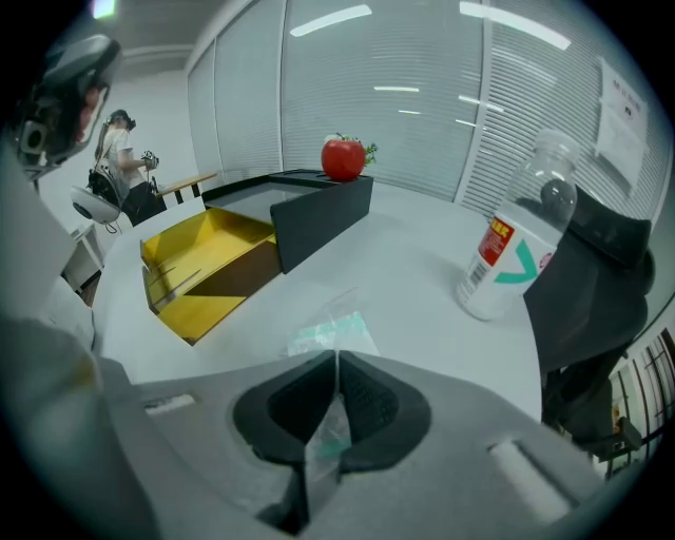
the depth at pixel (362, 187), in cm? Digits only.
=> 26
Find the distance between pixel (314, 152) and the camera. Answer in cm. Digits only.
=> 82
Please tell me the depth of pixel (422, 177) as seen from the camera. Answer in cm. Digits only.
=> 62
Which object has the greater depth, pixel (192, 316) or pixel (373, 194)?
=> pixel (373, 194)
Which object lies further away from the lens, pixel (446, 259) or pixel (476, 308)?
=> pixel (446, 259)
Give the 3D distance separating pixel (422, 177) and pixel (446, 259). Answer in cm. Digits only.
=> 61
